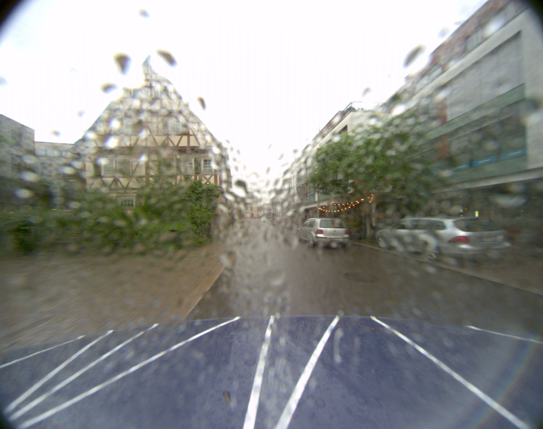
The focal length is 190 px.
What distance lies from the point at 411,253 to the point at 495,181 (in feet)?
20.7

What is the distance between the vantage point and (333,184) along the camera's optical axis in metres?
13.1

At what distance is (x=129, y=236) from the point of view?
356 inches

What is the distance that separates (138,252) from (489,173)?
16.6m

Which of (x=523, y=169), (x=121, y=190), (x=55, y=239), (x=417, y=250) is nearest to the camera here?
(x=417, y=250)

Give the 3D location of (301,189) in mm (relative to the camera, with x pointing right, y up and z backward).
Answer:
(4362, 3604, -28253)

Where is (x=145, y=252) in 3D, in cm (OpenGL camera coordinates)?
(-562, -167, -867)

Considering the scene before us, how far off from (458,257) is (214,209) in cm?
1343

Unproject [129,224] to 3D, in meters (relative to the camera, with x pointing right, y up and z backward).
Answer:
(-6.55, -0.46, -8.99)

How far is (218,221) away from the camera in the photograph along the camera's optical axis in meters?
14.0

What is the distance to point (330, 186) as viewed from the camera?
1440 cm

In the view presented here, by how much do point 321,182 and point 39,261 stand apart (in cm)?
1336

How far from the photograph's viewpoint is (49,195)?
908 inches

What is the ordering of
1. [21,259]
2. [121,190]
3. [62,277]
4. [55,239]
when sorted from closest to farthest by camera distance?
[62,277], [21,259], [55,239], [121,190]

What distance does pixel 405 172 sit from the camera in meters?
9.61

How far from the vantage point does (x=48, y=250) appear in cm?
946

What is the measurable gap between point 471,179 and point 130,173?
69.6 feet

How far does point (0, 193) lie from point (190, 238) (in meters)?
23.8

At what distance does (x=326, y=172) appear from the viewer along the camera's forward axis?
11478mm

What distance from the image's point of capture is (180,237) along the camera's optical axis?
918cm

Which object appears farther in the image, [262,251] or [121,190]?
[121,190]

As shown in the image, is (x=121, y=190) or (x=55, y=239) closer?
(x=55, y=239)

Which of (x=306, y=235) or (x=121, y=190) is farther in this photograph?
(x=121, y=190)
